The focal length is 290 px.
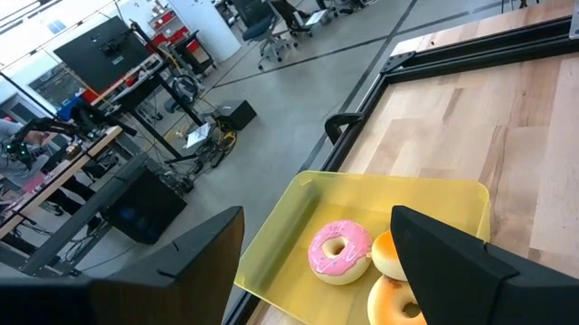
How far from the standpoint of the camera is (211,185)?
9.252 feet

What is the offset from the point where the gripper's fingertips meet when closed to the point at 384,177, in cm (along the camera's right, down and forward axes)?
(10.0, -0.5, 24.1)

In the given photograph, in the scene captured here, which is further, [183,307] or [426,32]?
[426,32]

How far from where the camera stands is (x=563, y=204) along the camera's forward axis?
28.7cm

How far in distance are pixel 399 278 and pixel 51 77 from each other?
4992 millimetres

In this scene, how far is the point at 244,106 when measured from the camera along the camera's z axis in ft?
11.072

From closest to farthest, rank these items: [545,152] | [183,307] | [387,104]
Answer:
[183,307], [545,152], [387,104]

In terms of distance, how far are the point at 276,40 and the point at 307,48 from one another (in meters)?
0.919

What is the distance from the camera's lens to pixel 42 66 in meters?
3.973

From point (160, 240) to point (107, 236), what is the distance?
39.88 inches

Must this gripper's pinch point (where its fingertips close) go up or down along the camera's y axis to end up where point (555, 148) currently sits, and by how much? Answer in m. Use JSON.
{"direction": "up", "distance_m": 0.038}

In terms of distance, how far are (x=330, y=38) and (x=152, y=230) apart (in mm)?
3223

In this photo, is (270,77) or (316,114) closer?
(316,114)

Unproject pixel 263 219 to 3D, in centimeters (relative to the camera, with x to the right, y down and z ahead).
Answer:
(-19.6, 37.7, 202.8)

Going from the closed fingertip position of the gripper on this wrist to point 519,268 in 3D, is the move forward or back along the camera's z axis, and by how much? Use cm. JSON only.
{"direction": "back", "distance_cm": 4.8}

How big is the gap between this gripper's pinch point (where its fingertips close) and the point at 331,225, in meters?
0.286

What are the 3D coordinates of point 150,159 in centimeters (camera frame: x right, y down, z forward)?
(-136.4, -5.8, 281.2)

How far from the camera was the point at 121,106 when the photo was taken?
117.22 inches

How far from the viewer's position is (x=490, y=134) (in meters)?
0.391

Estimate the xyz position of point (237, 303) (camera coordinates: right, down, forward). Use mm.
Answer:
(-75, 191, 401)

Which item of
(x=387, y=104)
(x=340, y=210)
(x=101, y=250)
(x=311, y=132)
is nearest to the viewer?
(x=340, y=210)

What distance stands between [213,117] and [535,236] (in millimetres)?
3696

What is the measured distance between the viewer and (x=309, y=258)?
37.1cm

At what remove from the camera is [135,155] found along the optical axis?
9.184ft

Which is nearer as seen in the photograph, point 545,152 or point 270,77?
point 545,152

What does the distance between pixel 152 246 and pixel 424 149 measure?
2.654 meters

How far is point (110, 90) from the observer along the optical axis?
2.792 meters
